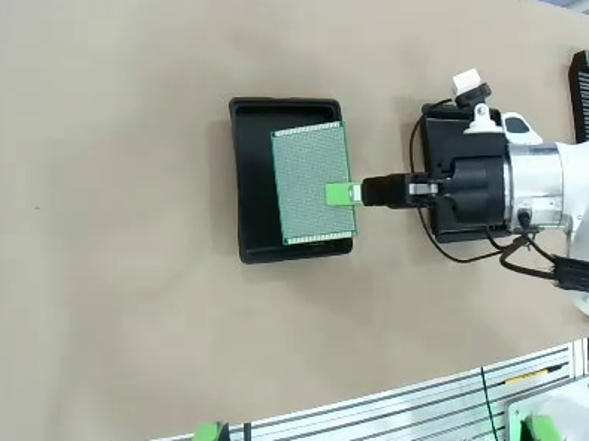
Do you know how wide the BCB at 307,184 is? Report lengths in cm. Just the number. 7.7
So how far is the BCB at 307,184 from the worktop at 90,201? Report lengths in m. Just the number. 0.243
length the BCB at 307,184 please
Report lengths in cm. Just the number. 12.1
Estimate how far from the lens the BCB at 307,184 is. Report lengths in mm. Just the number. 555
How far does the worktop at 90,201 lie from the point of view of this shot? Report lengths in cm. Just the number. 53.6
